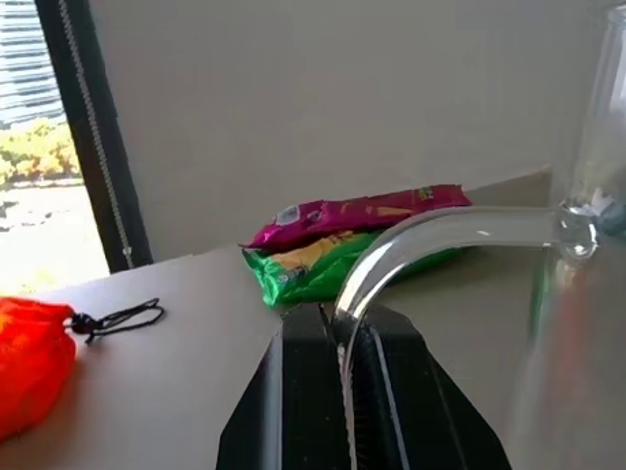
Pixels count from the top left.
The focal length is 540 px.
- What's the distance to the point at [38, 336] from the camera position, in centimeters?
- Approx. 31.3 cm.
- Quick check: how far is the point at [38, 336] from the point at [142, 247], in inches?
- Approx. 16.6 in.
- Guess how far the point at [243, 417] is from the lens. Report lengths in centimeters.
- Approx. 6.8 cm.
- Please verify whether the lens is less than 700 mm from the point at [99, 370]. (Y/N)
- Y.
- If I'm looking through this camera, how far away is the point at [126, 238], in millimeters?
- Approx. 759 mm.
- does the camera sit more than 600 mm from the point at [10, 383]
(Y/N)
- N.
